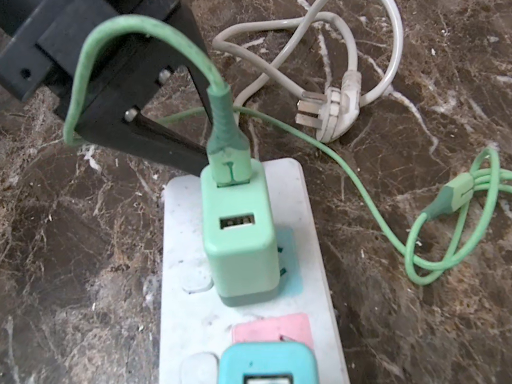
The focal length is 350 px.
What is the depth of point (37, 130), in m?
0.28
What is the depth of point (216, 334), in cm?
15.0
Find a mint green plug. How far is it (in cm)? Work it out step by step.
Location: (227, 148)
Edge pixels: (220, 83), (232, 185)
Span in pixels = √((232 - 220)² + (185 - 83)²) = 103 px
Actual span ≈ 3.4 cm
Distance from the camera = focal length · actual span / span in pixels = 350 · 3.4 / 103 = 11.6 cm
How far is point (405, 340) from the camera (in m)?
0.17
